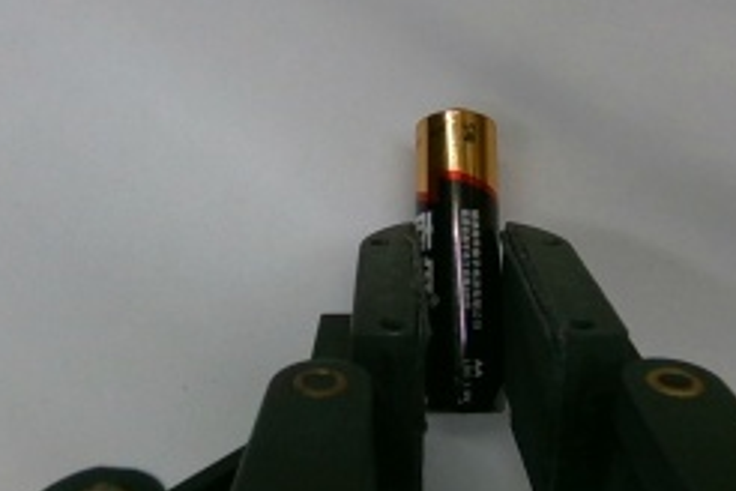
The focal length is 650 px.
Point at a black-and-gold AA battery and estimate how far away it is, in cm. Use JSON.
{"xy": [456, 172], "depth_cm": 8.9}
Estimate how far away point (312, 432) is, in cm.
6.3
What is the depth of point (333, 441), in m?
0.062
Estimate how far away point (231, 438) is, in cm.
11.0
